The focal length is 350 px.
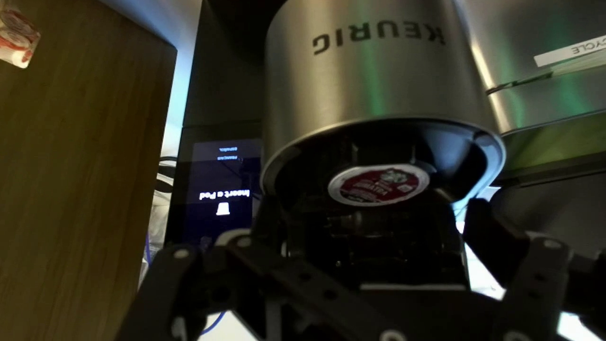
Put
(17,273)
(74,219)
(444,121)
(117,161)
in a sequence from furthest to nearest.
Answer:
(117,161) → (74,219) → (17,273) → (444,121)

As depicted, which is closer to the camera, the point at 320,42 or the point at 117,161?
the point at 320,42

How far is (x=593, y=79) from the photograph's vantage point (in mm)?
280

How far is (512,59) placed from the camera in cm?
31.4

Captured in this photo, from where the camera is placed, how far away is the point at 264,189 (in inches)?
7.06

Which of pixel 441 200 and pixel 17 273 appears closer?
pixel 441 200

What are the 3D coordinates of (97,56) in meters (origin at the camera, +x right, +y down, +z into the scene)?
(-0.226, -0.126, 0.378)

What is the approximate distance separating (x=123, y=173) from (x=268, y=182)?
251 millimetres

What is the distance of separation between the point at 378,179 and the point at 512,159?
27.9 centimetres

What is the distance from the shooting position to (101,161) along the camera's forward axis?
0.344m

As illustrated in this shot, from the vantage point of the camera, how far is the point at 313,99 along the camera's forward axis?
0.144 meters

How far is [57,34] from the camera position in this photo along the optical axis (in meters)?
0.353

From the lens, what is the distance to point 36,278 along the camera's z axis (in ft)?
0.900

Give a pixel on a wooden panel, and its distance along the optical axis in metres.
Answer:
(81, 142), 0.335 metres

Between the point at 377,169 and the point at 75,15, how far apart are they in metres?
0.389

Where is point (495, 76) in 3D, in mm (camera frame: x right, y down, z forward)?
(172, -87, 316)

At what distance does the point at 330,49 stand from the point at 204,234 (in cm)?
15.6

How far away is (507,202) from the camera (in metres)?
0.372
